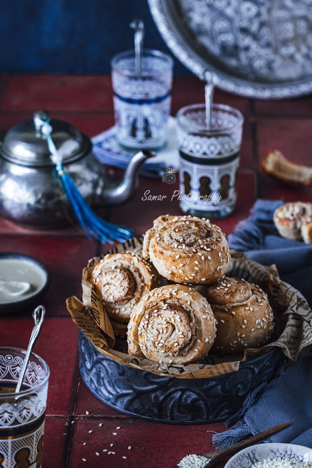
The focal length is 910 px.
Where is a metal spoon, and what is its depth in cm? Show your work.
Location: (32, 342)
Edges: (16, 392), (42, 305)
Apparent size = √((42 - 16)² + (392 - 305)²) = 91 px
Actual size ≈ 7.3 cm
Distance = focal length · actual size / apparent size = 910 · 7.3 / 91 = 73.0 cm
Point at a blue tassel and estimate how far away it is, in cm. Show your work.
Location: (77, 199)
Edges: (33, 118), (110, 243)
Apparent size = √((110 - 33)² + (243 - 118)²) = 147 px
Actual size ≈ 17.3 cm
Distance = focal length · actual size / apparent size = 910 · 17.3 / 147 = 107.1 cm
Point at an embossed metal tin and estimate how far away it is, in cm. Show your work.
Location: (171, 390)
Edges: (84, 382), (268, 380)
Apparent size = √((268 - 84)² + (382 - 380)²) = 184 px
Actual size ≈ 15.9 cm
Distance = focal length · actual size / apparent size = 910 · 15.9 / 184 = 78.6 cm
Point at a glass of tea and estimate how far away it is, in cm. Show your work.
Location: (209, 160)
Edges: (208, 218), (213, 103)
Apparent size = √((213 - 208)² + (218 - 103)²) = 115 px
Actual size ≈ 13.6 cm
Distance = focal length · actual size / apparent size = 910 · 13.6 / 115 = 107.6 cm
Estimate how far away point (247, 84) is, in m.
1.429
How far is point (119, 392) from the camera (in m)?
0.797
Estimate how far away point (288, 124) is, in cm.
137.8
